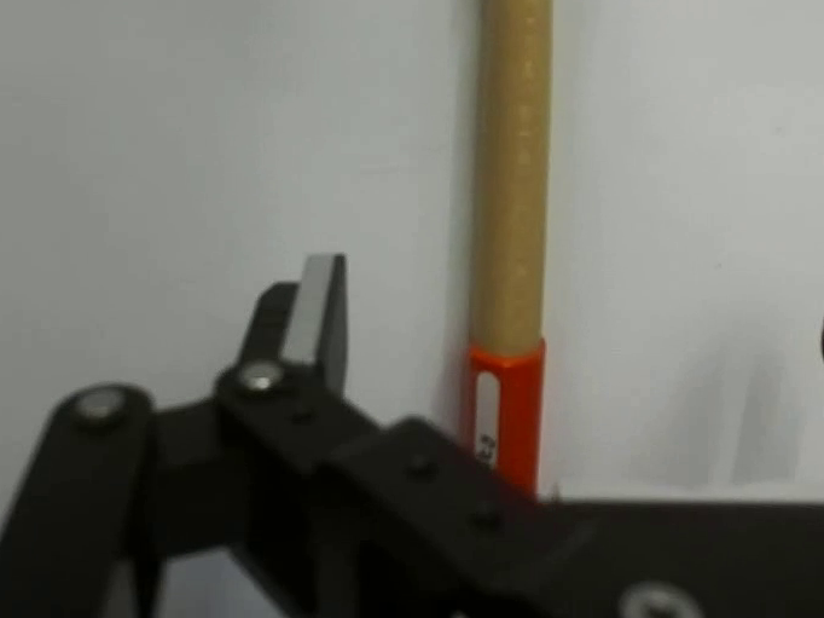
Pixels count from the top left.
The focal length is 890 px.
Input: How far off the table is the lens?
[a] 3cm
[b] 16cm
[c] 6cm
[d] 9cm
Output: b
